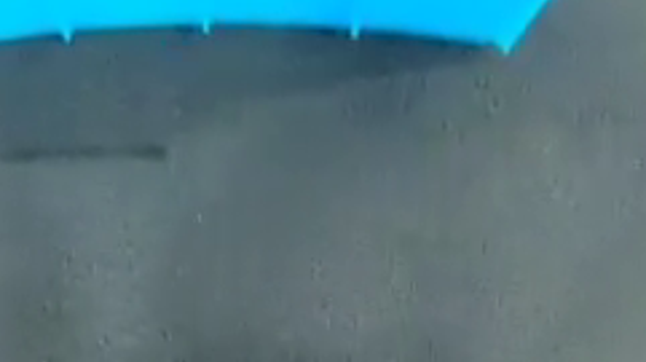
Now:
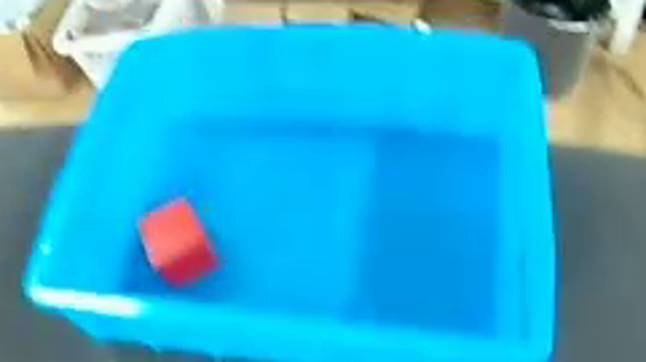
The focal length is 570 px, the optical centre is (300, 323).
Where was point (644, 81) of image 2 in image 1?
out of view
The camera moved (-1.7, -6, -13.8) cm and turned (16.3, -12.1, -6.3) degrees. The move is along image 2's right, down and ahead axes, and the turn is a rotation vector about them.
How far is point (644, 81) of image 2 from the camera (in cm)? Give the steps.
Same point in image 1: out of view, so can't triangulate
Depth by eye ≈ 117.1 cm
